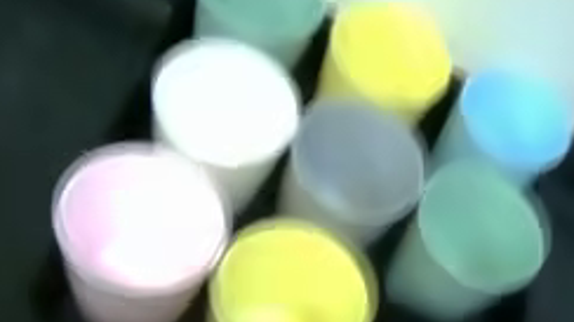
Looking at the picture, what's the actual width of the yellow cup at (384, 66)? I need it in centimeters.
7.4 cm
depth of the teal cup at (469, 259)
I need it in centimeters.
41.2 cm
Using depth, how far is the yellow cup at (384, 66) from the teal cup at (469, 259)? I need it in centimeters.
12.8 cm
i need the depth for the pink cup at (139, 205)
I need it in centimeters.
36.4 cm
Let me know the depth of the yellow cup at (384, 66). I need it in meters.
0.448 m
